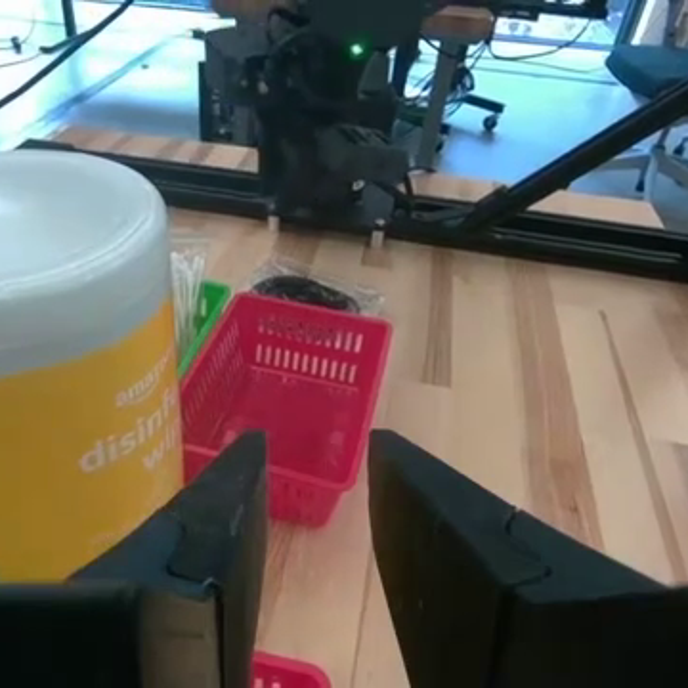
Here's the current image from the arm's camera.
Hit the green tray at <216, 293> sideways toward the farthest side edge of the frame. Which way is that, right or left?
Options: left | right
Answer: right
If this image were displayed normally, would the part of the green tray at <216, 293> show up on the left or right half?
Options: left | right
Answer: left
